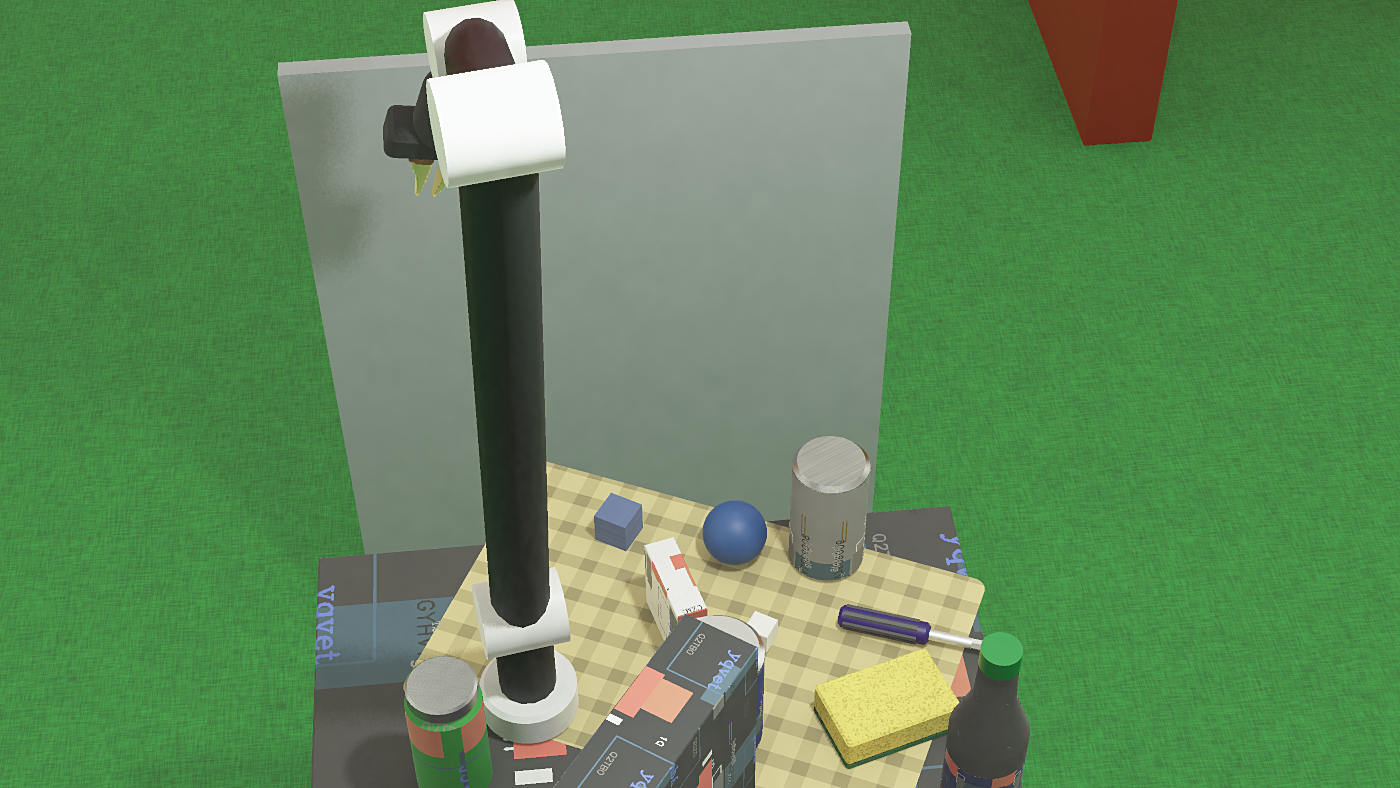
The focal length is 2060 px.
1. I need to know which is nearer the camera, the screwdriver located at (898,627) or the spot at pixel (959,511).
the screwdriver located at (898,627)
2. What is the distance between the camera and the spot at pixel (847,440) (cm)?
175 cm
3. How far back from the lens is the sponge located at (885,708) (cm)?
166 cm
